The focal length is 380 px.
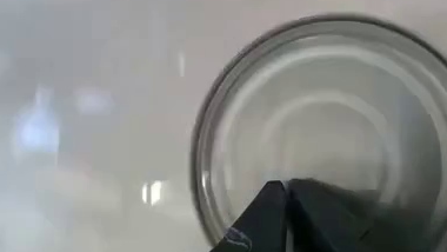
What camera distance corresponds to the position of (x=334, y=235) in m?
0.070

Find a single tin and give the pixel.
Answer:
[342,155]

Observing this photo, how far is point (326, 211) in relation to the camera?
0.269 ft

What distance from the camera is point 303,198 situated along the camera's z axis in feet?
0.294

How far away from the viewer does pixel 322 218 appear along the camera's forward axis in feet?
0.256

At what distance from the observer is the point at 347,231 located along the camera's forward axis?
0.072 meters

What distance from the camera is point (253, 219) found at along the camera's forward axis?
0.079 metres
